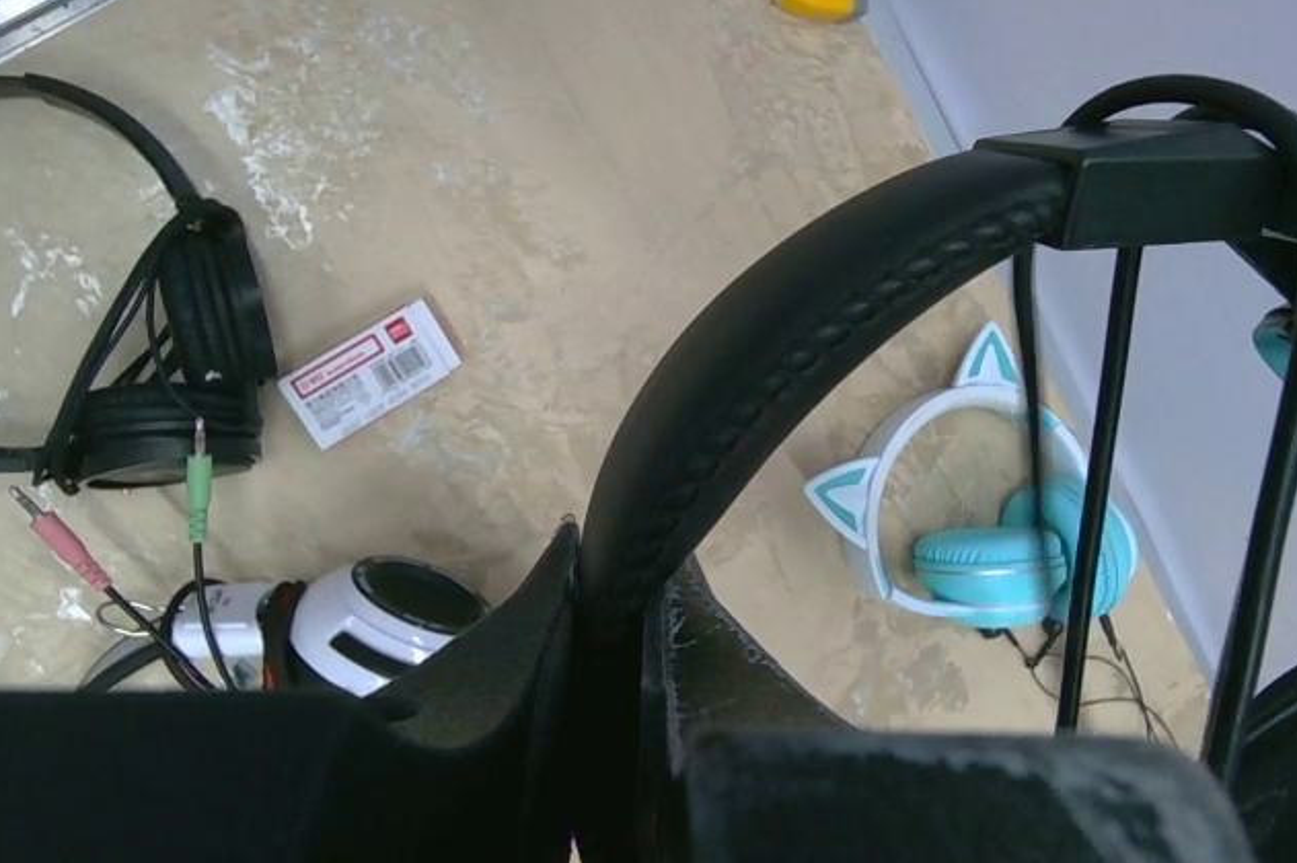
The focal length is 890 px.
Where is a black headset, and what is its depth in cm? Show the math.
Position in the image: (118, 442)
Opposite edges: (35, 77), (35, 481)
Apparent span = 481 - 77 = 404 px
Real span ≈ 16.0 cm
Distance from the camera = focal length × real span / apparent span = 890 × 16.0 / 404 = 35.2 cm
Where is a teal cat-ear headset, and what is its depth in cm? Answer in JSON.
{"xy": [989, 570], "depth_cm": 50.7}
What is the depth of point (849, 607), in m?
0.55
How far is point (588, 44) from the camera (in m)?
0.45
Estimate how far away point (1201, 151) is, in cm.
9.8
